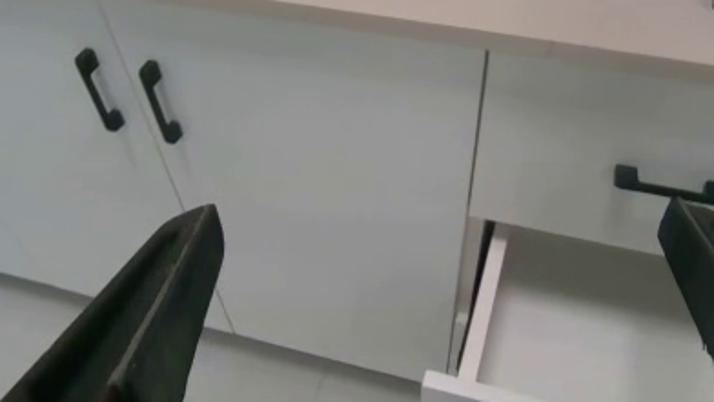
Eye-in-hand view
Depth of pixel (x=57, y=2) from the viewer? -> The depth is 64.2 cm.
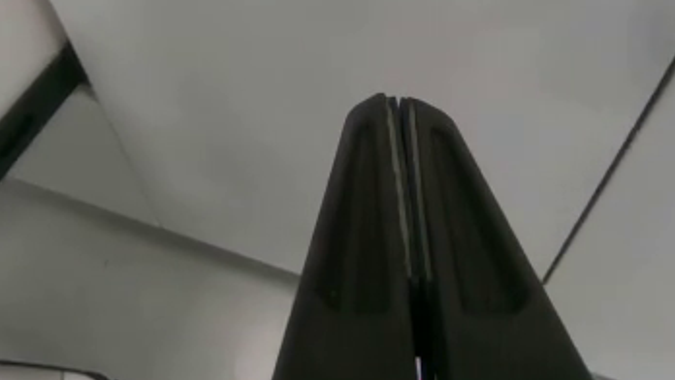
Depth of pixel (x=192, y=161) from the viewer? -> The depth is 57.7 cm.
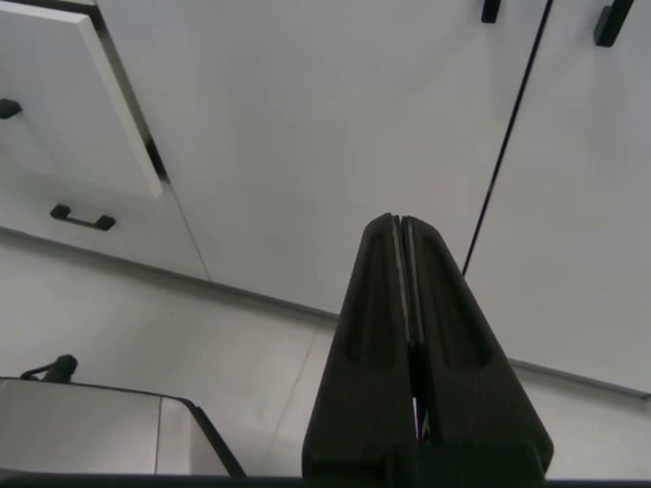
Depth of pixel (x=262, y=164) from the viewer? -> The depth is 51.9 cm.
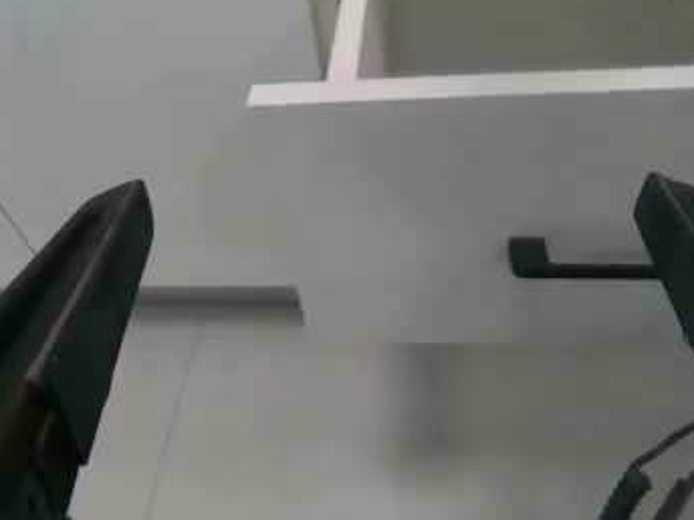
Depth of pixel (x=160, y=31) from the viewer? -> The depth is 55.0 cm.
